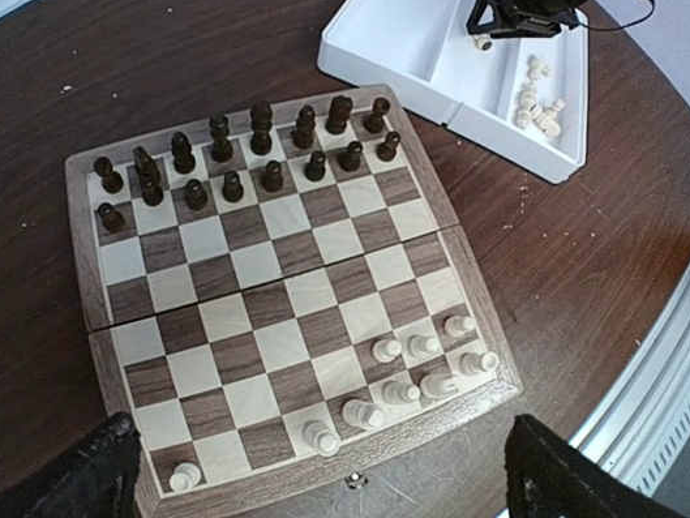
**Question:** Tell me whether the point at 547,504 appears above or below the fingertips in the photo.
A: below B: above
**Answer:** A

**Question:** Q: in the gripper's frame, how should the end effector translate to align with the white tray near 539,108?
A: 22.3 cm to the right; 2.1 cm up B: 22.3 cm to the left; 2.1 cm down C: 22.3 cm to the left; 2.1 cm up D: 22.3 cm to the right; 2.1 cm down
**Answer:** A

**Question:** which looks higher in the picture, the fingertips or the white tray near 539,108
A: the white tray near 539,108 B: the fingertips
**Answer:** A

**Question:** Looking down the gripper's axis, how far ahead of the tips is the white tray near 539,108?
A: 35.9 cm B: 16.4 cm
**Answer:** A

